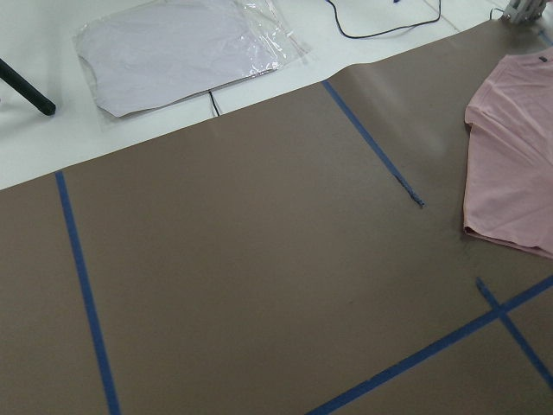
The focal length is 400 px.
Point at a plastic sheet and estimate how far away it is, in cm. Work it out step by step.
Position in the image: (156, 54)
Edge pixels: (93, 74), (277, 16)
Size in the image = sqrt((277 - 93)**2 + (74 - 16)**2) = 193 px
Actual size ~ 40.0 cm
Depth = focal length * actual size / size in the image = 400 * 40.0 / 193 = 82.9 cm
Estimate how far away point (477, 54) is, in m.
0.663
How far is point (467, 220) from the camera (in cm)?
49.0
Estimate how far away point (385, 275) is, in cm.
46.2
